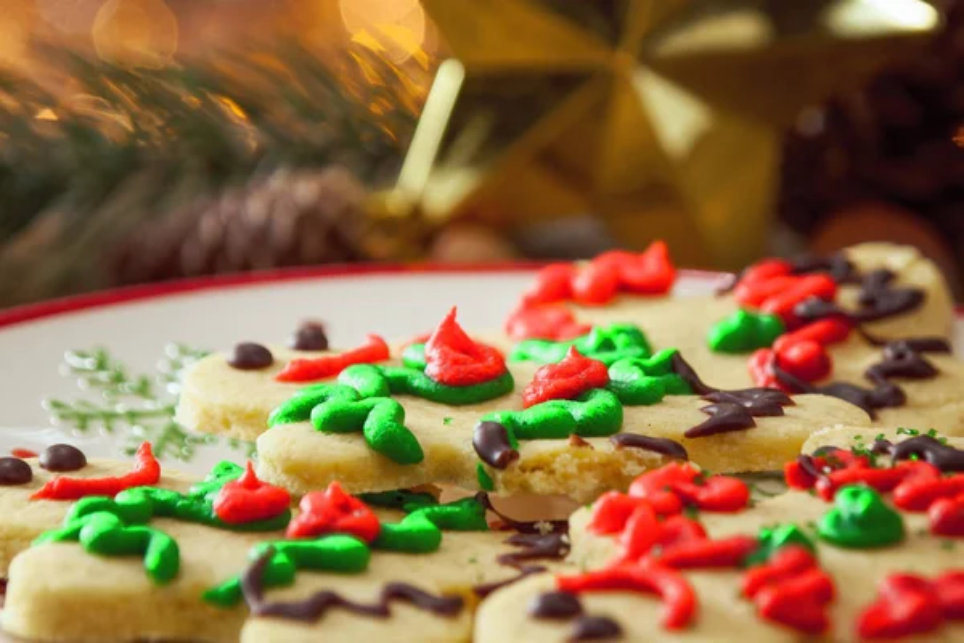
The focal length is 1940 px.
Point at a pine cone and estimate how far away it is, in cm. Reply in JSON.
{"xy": [253, 229], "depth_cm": 42.9}
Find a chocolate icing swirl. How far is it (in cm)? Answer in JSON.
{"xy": [338, 600], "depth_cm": 22.8}
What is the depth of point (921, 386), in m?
0.291
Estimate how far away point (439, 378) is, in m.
0.271
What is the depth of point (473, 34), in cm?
39.7
